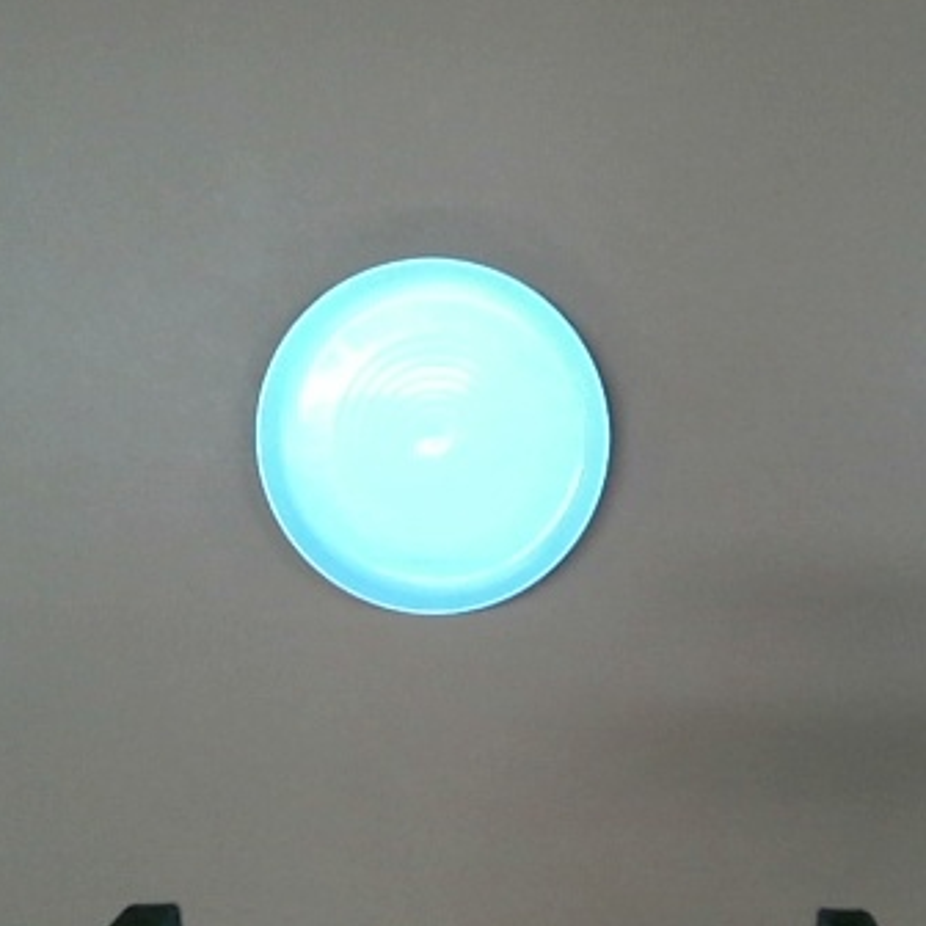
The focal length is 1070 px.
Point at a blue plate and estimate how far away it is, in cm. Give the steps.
Pixel: (431, 409)
Edges: (432, 260), (432, 613)
Apparent size = 613 − 260 = 353 px
Physical size ≈ 18.5 cm
Distance from the camera = focal length × physical size / apparent size = 1070 × 18.5 / 353 = 56.1 cm
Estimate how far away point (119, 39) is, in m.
0.558
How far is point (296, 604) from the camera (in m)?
0.588
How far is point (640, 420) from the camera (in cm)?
57.5
